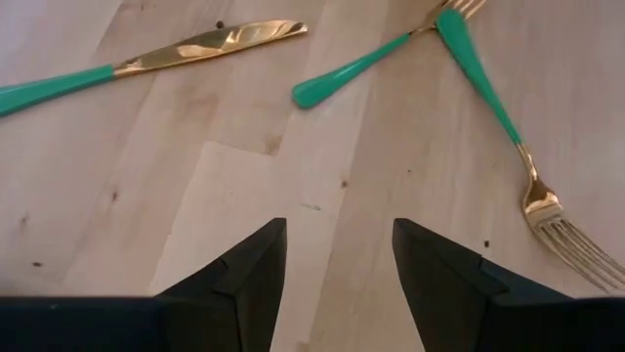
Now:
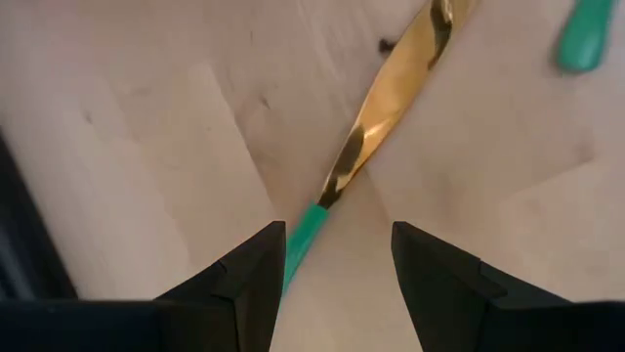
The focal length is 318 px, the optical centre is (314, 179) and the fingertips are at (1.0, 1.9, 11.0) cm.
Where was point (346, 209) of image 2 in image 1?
[125, 84]
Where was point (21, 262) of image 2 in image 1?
out of view
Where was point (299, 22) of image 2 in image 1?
out of view
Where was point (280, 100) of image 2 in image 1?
[150, 13]
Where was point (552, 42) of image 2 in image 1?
[295, 85]
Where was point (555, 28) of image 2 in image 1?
[303, 80]
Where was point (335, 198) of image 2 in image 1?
[125, 76]
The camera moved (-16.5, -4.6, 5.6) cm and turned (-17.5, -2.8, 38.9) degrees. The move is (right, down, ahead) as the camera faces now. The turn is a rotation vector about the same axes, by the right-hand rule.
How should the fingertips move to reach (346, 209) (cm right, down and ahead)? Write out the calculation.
Match in image 1: (125, 84)
Lens distortion: small
With the camera's turn undone = (125, 84) rotated by (17.5, 2.8, -38.9) degrees = (81, 129)
Disparity in x = 81 - 346 = -265 px
Pixels from centre = 81 - 314 = -233 px
Depth = (focal length · move right - pixels from centre · move ahead) / disparity = (318 · (-16.5) - (-233) · 5.6) / (-265) = (-5247 - (-1304.8)) / (-265) = -3942.2 / (-265) = 14.9 cm
Right of the camera = (x - centre x) · depth / focal length = (346 - 314) · 14.9 / 318 = 1.5 cm
Down from the camera = (y - centre y) · depth / focal length = (209 - 179) · 14.9 / 318 = 1.4 cm
From the fingertips = (right, down, depth) - fingertips = (1.5, 1.4, 14.9) - (1.0, 1.9, 11.0) = (0.5, -0.5, 3.9) cm
If I closed now, would that point be between the fingertips? no
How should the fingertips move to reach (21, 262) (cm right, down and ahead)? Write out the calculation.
Match in image 1: out of view, so can't triangulate
Depth ≈ 14.4 cm
Right of the camera = (x - centre x) · depth / focal length = (21 - 314) · 14.4 / 318 = -13.3 cm
Down from the camera = (y - centre y) · depth / focal length = (262 - 179) · 14.4 / 318 = 3.8 cm
From the fingertips = (right, down, depth) - fingertips = (-13.3, 3.8, 14.4) - (1.0, 1.9, 11.0) = (-14.3, 1.9, 3.4) cm
If I closed now, would that point be between the fingertips? no
